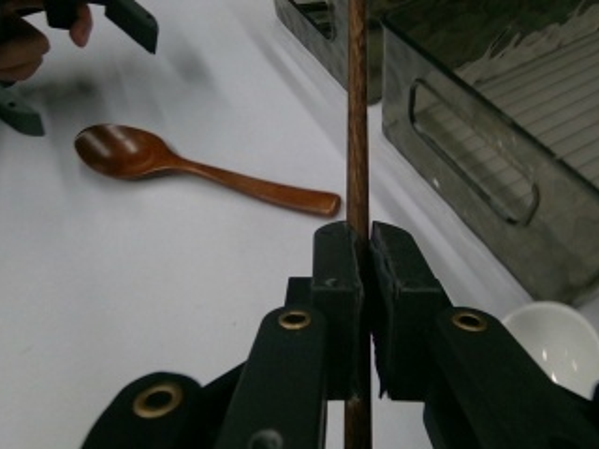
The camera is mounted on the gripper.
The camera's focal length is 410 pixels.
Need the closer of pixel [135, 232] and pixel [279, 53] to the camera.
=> Pixel [135, 232].
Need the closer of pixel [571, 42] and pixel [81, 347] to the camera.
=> Pixel [81, 347].
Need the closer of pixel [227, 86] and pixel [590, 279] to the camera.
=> Pixel [590, 279].
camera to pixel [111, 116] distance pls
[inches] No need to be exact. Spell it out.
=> Twelve inches.
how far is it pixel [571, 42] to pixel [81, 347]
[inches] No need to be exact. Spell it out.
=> Fifteen inches.
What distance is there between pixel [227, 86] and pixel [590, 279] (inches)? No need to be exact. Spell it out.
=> Ten inches.
